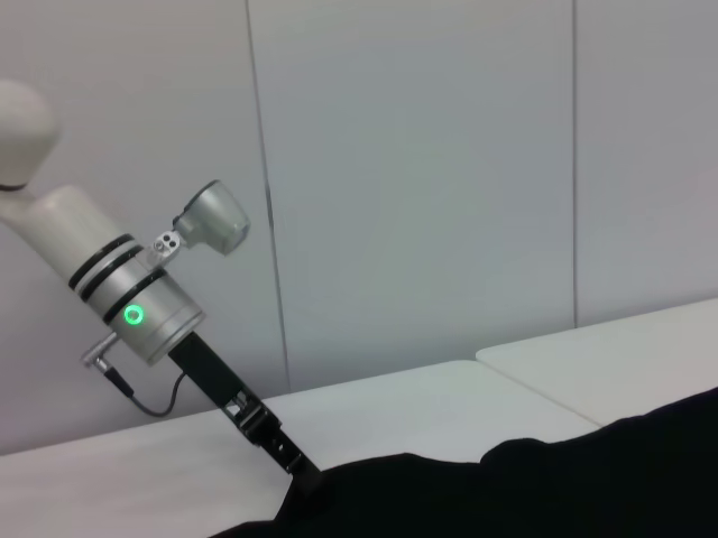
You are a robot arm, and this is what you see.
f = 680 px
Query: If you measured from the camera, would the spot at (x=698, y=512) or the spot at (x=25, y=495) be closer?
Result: spot at (x=698, y=512)
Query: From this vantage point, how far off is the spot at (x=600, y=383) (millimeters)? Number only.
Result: 717
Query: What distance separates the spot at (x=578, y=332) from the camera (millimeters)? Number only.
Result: 891
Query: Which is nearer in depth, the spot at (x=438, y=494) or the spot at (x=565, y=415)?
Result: spot at (x=438, y=494)
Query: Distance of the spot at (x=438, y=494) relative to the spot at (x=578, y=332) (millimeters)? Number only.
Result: 448
